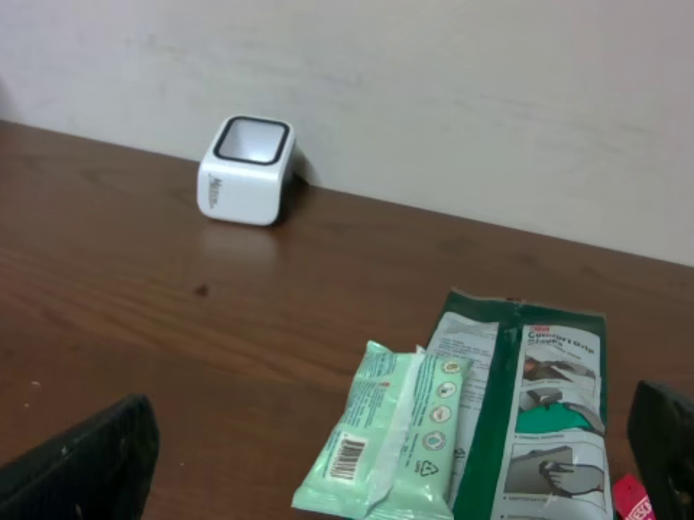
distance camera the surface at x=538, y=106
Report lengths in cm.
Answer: The camera is 52.2cm from the surface at x=538, y=106.
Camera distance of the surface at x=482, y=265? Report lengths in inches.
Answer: Roughly 20.0in from the viewpoint.
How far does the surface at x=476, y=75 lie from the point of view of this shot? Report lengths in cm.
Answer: It's roughly 52.4cm from the lens.
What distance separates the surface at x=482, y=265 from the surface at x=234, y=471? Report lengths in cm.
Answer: I get 33.8cm.
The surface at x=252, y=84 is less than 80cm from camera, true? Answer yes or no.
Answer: Yes
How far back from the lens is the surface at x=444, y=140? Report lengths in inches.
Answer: About 22.4in.
